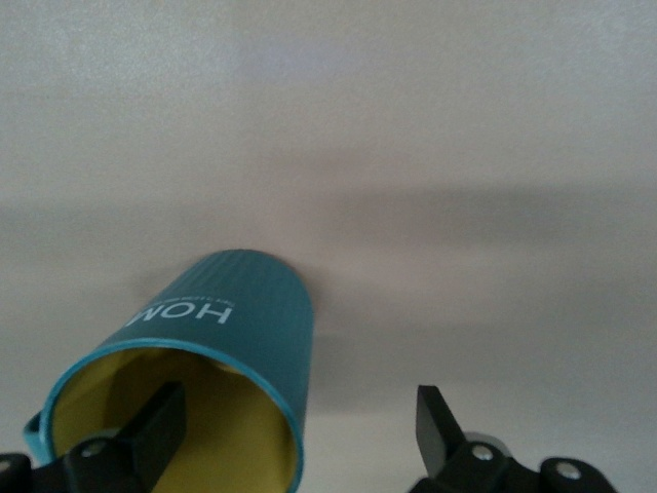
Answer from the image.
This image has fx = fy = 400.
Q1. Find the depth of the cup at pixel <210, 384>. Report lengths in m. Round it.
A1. 0.20

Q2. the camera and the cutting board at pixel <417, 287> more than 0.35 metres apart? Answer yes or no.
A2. can't see any cutting board

